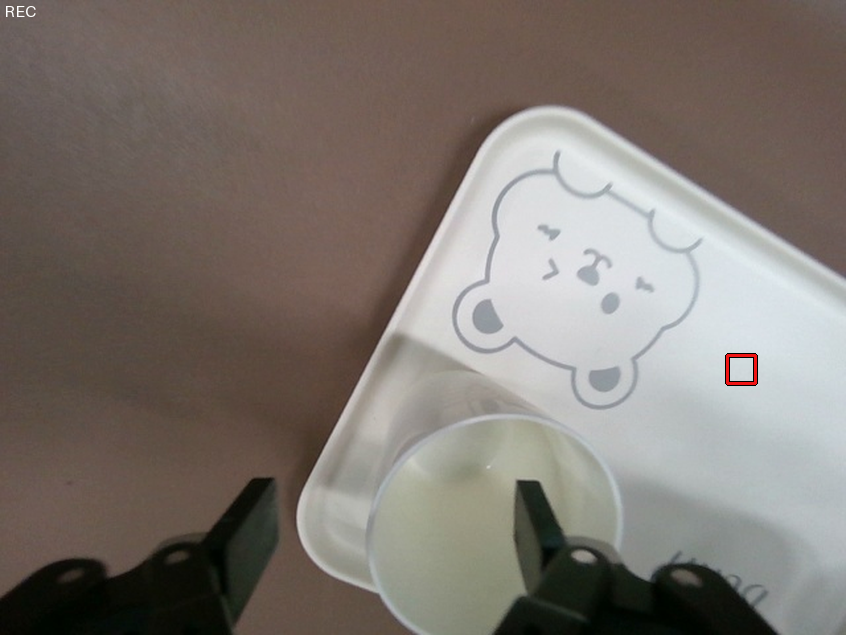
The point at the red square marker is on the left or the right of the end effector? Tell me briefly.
Right, I think.
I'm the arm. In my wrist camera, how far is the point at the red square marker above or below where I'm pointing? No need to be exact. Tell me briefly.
That's 34 millimeters up, gripper frame.
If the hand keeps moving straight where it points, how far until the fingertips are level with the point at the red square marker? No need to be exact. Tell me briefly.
79 millimeters more.
